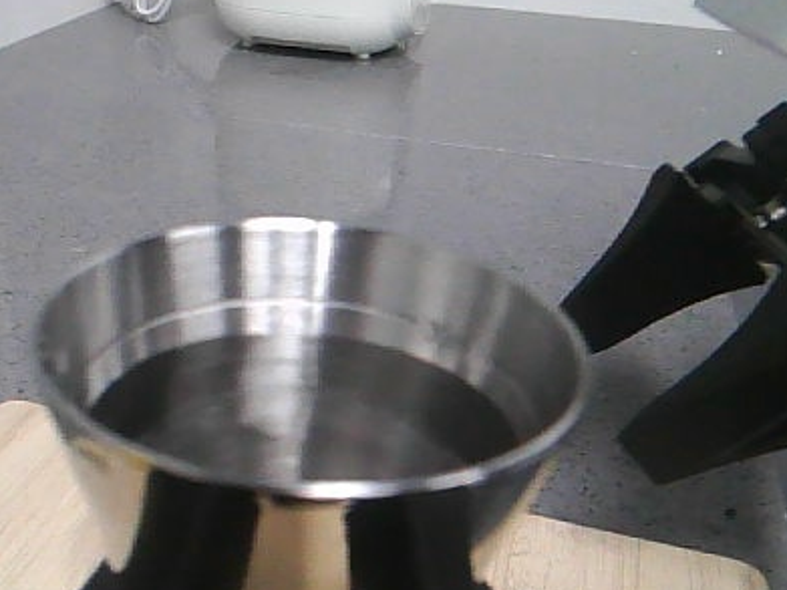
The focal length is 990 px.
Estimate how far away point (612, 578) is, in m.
0.311
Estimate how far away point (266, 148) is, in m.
0.729
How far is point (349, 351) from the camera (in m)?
0.104
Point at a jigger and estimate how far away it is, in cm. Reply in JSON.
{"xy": [310, 411], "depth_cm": 10.4}
